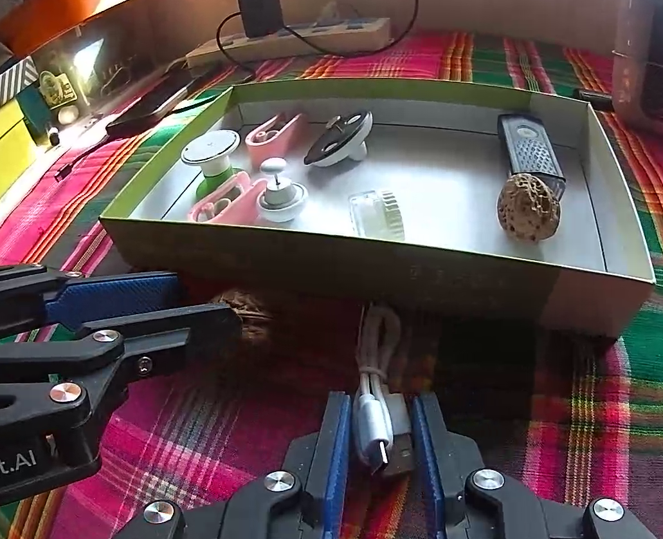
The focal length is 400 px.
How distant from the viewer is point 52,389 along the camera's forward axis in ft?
0.216

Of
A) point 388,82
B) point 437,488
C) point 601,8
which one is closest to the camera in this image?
point 437,488

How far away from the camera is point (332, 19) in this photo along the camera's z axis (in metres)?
0.410

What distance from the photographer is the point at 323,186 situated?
0.704 feet

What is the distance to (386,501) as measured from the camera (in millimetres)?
106

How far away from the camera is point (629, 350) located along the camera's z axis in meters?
0.120

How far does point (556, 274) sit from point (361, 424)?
0.079 meters

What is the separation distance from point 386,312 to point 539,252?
7.8cm

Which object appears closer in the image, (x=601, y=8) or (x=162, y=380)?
(x=162, y=380)

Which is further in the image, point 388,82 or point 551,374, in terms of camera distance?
point 388,82

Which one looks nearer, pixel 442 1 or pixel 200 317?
pixel 200 317

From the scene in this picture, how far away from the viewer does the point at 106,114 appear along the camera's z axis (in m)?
0.448

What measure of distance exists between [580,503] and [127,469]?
6.41 inches

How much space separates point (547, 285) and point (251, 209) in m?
0.142

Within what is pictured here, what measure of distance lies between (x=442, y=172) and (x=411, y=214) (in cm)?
4.0

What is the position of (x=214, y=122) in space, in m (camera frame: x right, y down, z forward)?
(-0.082, -0.101, 0.251)

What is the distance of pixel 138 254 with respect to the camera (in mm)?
186

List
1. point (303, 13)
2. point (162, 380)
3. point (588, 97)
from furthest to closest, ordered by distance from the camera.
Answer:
point (303, 13) > point (588, 97) > point (162, 380)

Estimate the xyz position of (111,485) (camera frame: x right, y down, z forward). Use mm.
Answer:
(-89, 80, 120)

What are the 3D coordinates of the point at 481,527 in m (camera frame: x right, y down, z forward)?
(0.029, 0.051, 0.062)

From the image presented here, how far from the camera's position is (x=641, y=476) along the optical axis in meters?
0.089

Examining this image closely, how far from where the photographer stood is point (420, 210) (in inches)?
7.45
